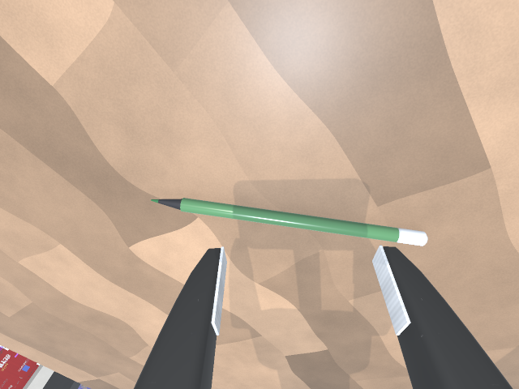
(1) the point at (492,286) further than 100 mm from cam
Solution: Yes
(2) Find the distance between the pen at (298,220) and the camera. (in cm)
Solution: I'd estimate 13.7 cm.
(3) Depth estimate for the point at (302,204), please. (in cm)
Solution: Estimated at 13.9 cm.
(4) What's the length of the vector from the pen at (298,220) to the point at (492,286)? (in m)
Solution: My estimate is 0.122 m.
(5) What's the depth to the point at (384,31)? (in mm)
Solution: About 93 mm from the camera.
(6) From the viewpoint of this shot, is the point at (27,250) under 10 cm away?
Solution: No
